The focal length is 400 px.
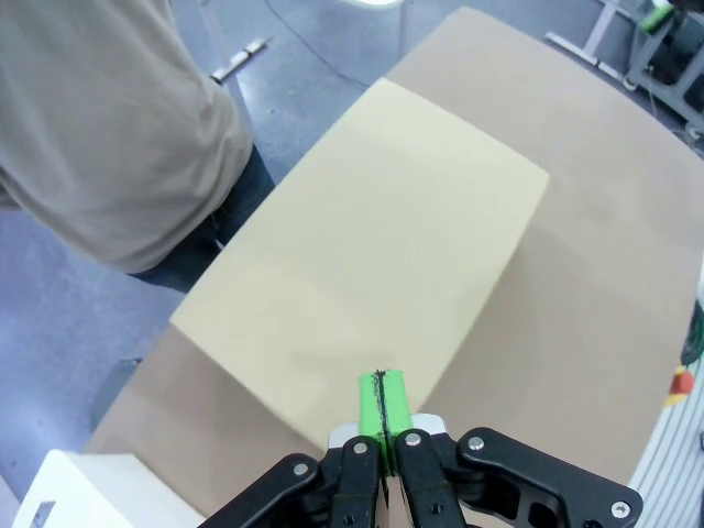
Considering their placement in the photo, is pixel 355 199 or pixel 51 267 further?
pixel 51 267

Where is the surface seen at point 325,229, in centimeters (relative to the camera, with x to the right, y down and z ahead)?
(-2.4, -3.7, 35.4)

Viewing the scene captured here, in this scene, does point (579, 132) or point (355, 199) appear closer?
point (355, 199)

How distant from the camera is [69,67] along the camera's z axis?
29.0 centimetres

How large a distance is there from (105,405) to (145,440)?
656 millimetres

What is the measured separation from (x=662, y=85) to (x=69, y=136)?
8.006 feet

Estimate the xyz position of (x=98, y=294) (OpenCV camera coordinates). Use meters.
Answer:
(-1.101, 0.103, 1.495)

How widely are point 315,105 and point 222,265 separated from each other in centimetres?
151.5

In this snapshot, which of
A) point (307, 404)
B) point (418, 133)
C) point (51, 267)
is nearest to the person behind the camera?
point (307, 404)

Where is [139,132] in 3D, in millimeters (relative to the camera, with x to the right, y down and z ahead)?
(-259, -168, 420)

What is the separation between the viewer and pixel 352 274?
1.118ft

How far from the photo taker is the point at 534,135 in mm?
535

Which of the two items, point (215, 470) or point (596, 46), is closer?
point (215, 470)

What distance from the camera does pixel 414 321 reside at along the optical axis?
328 mm

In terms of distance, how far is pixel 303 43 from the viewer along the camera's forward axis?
179.6 cm

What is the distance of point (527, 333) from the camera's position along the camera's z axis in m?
0.444

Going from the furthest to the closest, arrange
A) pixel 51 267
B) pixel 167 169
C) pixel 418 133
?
pixel 51 267 → pixel 167 169 → pixel 418 133

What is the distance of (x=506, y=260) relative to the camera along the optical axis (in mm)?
348

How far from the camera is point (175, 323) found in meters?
0.325

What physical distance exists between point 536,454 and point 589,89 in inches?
28.28

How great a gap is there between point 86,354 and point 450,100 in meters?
1.659

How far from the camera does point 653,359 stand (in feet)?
1.404

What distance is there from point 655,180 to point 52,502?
93.2 cm
